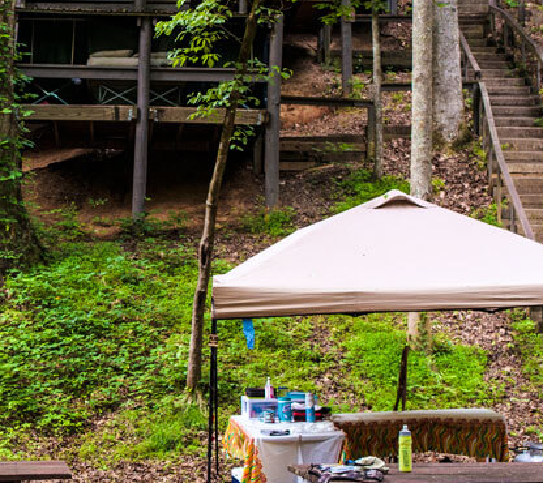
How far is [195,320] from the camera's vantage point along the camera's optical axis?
30.8 ft

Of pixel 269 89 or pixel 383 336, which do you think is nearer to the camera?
pixel 383 336

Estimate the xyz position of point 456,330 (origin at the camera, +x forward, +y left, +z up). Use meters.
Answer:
(11.70, -2.39, -1.16)

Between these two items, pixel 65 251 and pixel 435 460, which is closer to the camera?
pixel 435 460

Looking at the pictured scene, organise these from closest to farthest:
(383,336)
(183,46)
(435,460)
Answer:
(435,460) → (383,336) → (183,46)

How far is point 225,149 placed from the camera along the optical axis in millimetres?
9392

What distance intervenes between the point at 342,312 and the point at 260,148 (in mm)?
10859

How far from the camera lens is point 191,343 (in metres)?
9.47

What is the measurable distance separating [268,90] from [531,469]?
1081cm

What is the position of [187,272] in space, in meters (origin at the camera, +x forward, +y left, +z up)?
(13.12, 1.24, -0.45)

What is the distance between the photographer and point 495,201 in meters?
14.3

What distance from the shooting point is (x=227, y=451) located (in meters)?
7.65

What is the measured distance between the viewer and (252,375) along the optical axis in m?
10.1

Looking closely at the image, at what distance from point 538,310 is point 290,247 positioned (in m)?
6.06

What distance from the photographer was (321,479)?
16.7 ft

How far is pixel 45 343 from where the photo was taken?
34.7 feet

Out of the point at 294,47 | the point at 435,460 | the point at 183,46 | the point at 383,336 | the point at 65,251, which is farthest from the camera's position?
the point at 294,47

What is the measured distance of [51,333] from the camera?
1068cm

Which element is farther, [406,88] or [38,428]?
[406,88]

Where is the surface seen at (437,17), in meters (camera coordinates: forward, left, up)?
(16.61, -3.03, 4.08)

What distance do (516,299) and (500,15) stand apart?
50.0 feet

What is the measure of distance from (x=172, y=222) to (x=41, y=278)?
149 inches

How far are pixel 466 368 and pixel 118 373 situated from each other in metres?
4.09
